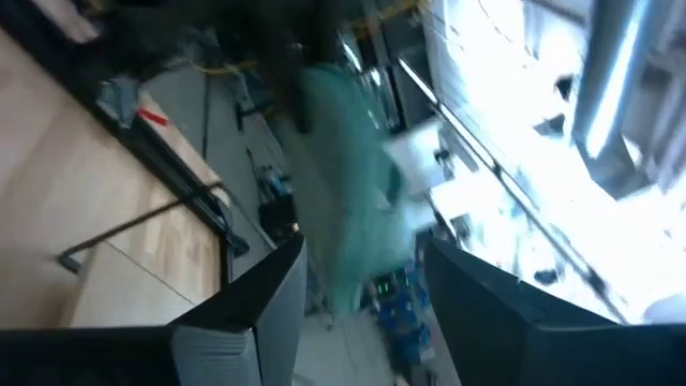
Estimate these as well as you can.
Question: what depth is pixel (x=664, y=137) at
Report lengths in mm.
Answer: ~2041 millimetres

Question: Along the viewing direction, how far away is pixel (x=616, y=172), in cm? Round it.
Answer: ~233 centimetres

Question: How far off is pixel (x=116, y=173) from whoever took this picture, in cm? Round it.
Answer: ~48 centimetres

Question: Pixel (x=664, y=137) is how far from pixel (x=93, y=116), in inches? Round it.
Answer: ~108 inches

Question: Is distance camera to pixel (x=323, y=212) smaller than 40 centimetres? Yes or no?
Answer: yes

